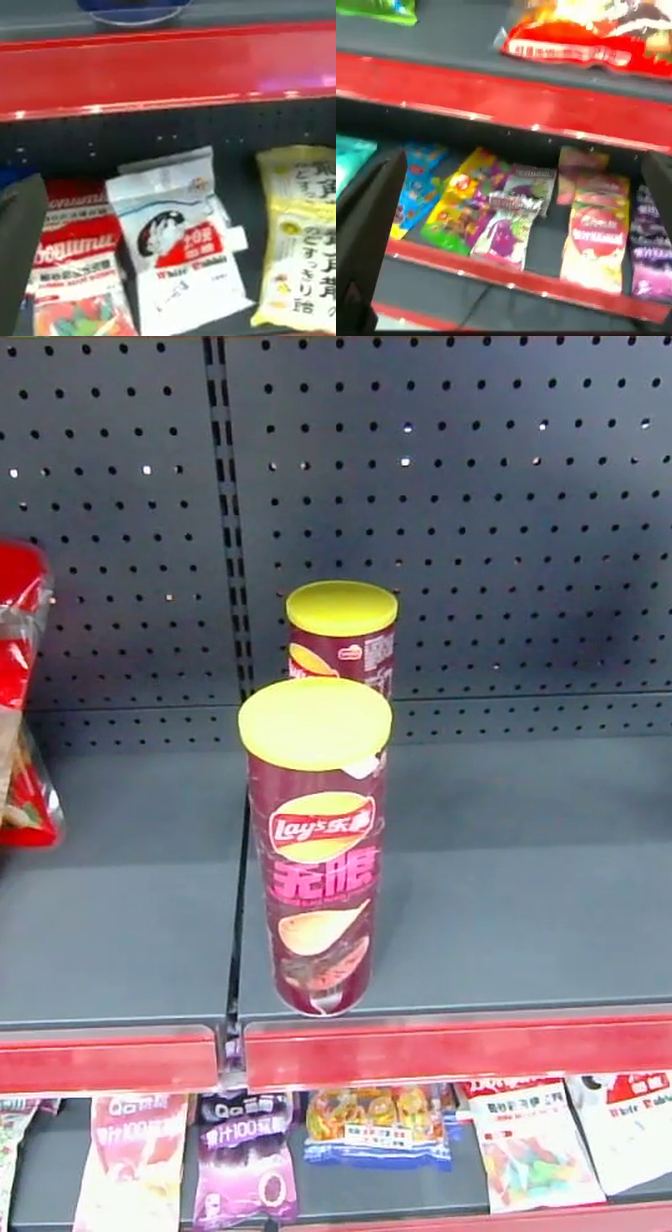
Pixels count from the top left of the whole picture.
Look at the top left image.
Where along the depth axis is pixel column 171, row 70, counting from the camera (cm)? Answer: approx. 27.1 cm
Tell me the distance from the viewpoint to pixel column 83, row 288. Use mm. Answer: approx. 601 mm
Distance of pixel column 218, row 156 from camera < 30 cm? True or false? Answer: false
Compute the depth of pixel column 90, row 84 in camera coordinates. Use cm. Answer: approx. 27.3 cm
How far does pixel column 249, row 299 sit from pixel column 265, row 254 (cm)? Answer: approx. 7.0 cm
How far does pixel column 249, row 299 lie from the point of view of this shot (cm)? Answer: approx. 60.4 cm
